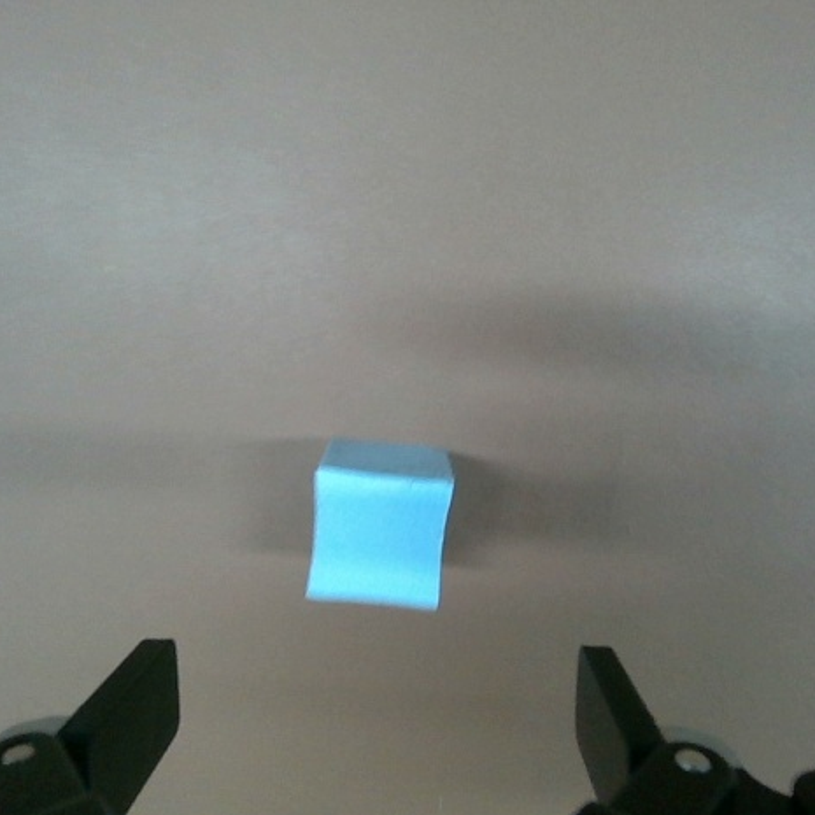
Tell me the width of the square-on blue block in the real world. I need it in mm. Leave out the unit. 56
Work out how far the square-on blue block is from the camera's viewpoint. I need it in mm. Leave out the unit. 291
